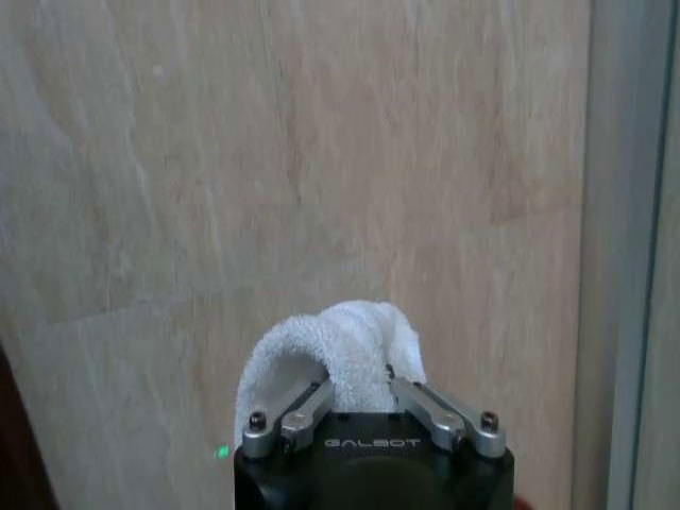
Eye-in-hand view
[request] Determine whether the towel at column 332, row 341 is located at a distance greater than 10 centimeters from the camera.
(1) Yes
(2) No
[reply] (1) Yes
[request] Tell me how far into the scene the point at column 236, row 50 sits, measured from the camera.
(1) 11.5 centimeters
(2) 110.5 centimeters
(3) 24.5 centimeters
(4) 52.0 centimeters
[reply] (3) 24.5 centimeters
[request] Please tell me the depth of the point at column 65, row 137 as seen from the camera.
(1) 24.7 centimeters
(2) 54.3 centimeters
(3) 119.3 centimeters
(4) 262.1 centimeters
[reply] (1) 24.7 centimeters
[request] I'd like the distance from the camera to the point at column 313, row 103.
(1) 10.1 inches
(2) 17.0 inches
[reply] (1) 10.1 inches
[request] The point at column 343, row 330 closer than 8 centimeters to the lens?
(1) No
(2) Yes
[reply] (1) No
